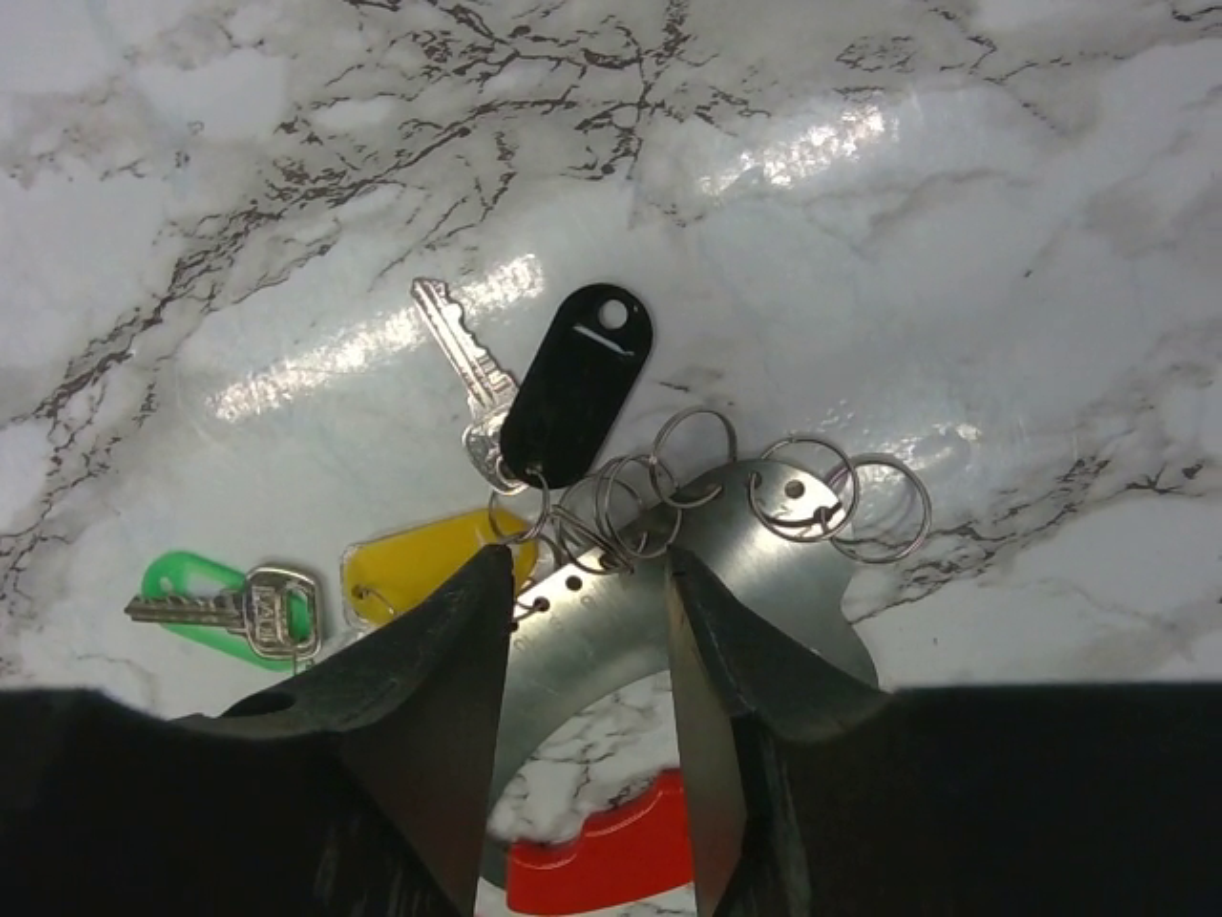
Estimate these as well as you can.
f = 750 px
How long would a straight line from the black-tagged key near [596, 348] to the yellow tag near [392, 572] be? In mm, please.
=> 76 mm
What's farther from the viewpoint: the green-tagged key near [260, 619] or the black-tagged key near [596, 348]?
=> the green-tagged key
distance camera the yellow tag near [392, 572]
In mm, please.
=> 185 mm
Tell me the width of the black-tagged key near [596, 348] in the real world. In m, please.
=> 0.022 m
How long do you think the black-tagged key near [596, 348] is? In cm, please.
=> 4.9 cm
